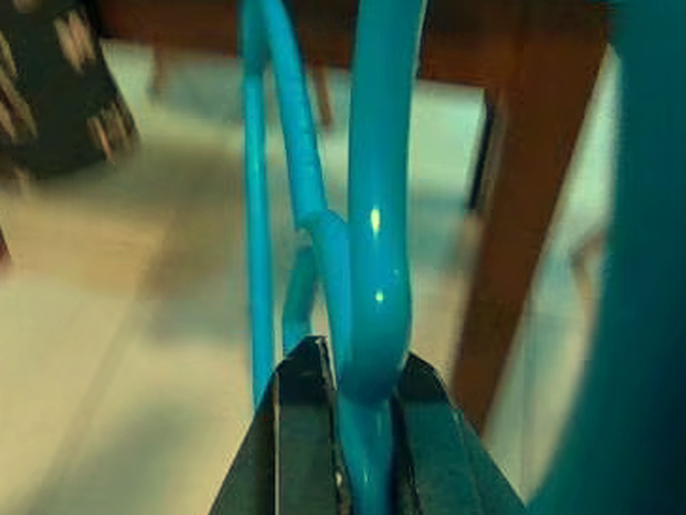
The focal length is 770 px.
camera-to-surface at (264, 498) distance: 0.073m
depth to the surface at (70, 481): 0.914m
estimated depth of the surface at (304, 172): 0.107m
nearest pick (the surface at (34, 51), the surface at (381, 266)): The surface at (381, 266)
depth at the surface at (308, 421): 0.080m
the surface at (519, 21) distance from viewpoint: 0.390m
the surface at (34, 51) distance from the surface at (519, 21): 0.267m
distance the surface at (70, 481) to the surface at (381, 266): 0.944m
